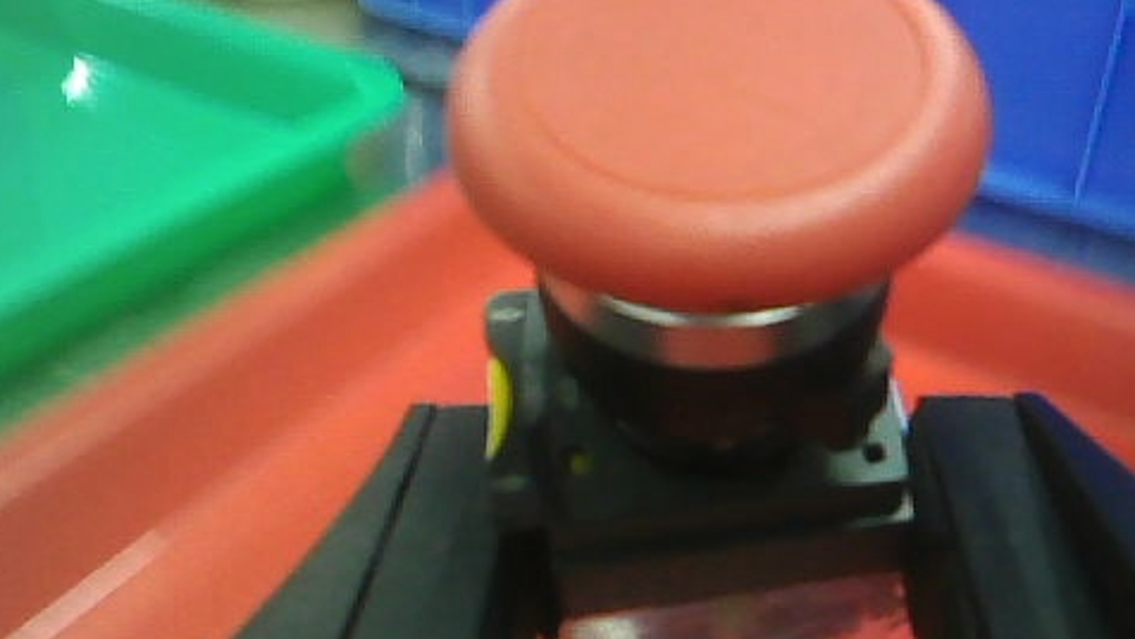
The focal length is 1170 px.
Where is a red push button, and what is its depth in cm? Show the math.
Position in the image: (714, 118)
Edges: (449, 118), (990, 118)
Apparent size = 990 - 449 = 541 px
Physical size ≈ 3.9 cm
Depth = focal length · physical size / apparent size = 1170 · 3.9 / 541 = 8.4 cm
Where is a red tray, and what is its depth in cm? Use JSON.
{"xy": [141, 516], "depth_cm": 24.9}
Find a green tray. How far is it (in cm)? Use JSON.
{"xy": [146, 125], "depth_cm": 43.6}
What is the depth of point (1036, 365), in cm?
31.6
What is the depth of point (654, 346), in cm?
8.3
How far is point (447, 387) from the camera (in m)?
0.31
